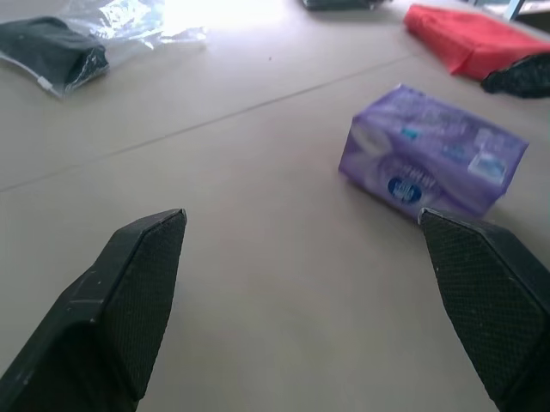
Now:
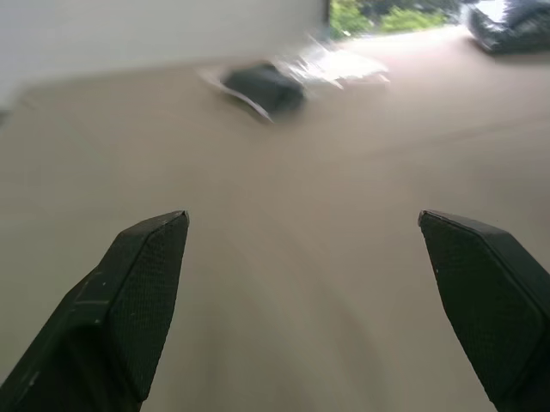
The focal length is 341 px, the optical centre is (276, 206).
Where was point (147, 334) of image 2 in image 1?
on the gripper
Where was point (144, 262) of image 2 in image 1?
on the gripper
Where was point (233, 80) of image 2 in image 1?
[3, 36]
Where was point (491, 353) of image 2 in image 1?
on the gripper
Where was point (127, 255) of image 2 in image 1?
on the gripper
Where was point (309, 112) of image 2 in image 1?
[113, 78]
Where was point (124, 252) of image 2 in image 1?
on the gripper
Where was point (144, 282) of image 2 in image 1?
on the gripper
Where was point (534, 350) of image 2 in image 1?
on the gripper
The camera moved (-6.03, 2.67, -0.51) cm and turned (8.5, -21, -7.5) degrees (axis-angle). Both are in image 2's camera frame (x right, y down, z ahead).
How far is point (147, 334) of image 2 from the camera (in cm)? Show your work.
Same point in image 1: it moves with the camera, so can't triangulate
Estimated depth ≈ 7.0 cm
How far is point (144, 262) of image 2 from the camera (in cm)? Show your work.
Same point in image 1: it moves with the camera, so can't triangulate
Estimated depth ≈ 7.0 cm
